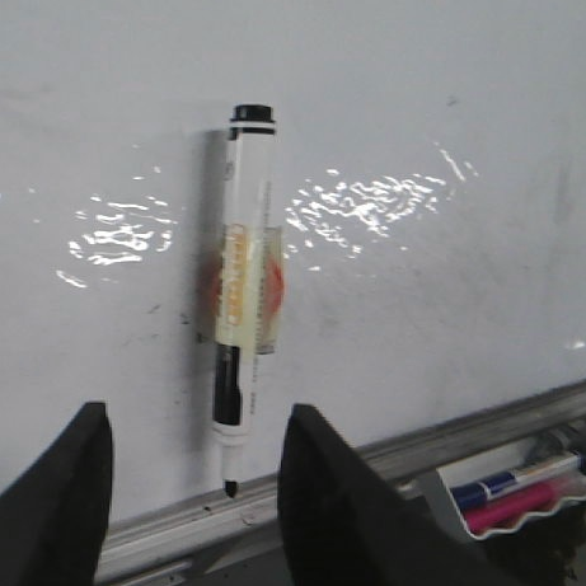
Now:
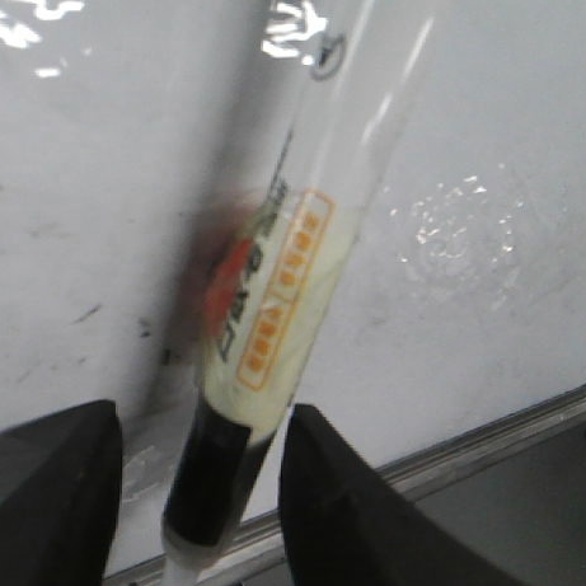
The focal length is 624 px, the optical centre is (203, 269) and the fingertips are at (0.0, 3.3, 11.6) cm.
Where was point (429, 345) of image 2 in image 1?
[379, 342]
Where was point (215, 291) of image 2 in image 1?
[212, 287]
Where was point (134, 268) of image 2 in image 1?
[172, 284]
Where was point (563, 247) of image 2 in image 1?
[463, 271]
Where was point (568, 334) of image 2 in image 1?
[507, 341]
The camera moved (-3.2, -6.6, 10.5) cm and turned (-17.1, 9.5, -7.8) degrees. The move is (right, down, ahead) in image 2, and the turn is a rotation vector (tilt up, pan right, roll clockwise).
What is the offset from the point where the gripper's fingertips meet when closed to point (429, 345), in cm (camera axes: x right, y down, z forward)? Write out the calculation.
Same point in image 1: (379, 342)
Lens distortion: small
With the camera's turn undone = (379, 342) rotated by (17.1, -9.5, 7.8) degrees = (273, 171)
Shift in y = 171 - 345 = -174 px
Pixels from centre = 171 - 269 = -98 px
Depth = (focal length * move down - pixels from centre * move ahead) / shift = (624 * (-6.6) - (-98) * 10.5) / (-174) = (-4118.4 - (-1029)) / (-174) = -3089.4 / (-174) = 17.8 cm
Right of the camera = (x - centre x) * depth / focal length = (429 - 203) * 17.8 / 624 = 6.4 cm
Down from the camera = (y - centre y) * depth / focal length = (345 - 269) * 17.8 / 624 = 2.2 cm
Offset = (right, down, depth) - fingertips = (6.4, 2.2, 17.8) - (0.0, 3.3, 11.6) = (6.4, -1.1, 6.2) cm
Between the fingers? no
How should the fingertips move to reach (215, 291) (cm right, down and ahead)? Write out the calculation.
Same point in image 1: (212, 287)
Lens distortion: small
With the camera's turn undone = (212, 287) rotated by (17.1, -9.5, 7.8) degrees = (116, 90)
Shift in y = 90 - 291 = -201 px
Pixels from centre = 90 - 269 = -179 px
Depth = (focal length * move down - pixels from centre * move ahead) / shift = (624 * (-6.6) - (-179) * 10.5) / (-201) = (-4118.4 - (-1879.5)) / (-201) = -2238.9 / (-201) = 11.1 cm
Right of the camera = (x - centre x) * depth / focal length = (215 - 203) * 11.1 / 624 = 0.2 cm
Down from the camera = (y - centre y) * depth / focal length = (291 - 269) * 11.1 / 624 = 0.4 cm
Offset = (right, down, depth) - fingertips = (0.2, 0.4, 11.1) - (0.0, 3.3, 11.6) = (0.2, -2.9, -0.5) cm
Between the fingers? no
